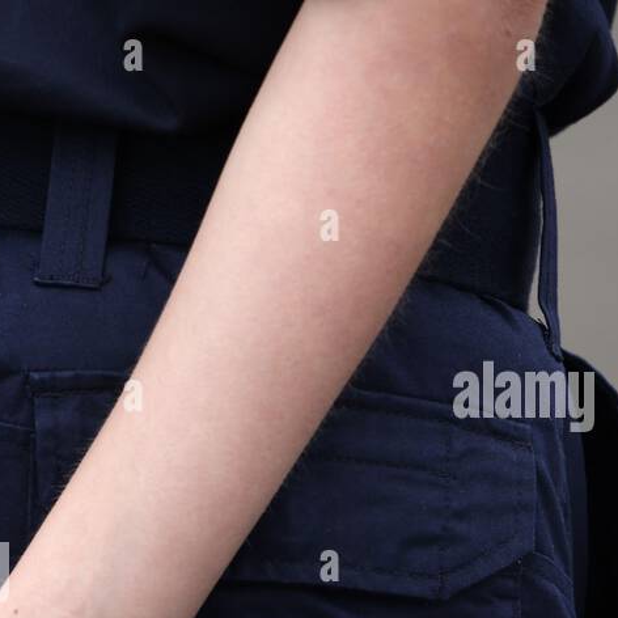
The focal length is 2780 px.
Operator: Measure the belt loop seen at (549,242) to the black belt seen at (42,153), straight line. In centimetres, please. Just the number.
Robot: 18.3
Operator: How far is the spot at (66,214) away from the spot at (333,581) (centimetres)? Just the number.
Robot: 15.4
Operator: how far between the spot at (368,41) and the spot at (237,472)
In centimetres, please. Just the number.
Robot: 14.3
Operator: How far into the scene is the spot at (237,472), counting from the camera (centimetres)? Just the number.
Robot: 90.7
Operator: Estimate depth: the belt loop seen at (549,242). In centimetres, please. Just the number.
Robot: 97.8
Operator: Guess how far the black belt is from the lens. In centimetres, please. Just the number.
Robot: 95.0
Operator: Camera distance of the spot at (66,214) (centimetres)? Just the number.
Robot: 94.2
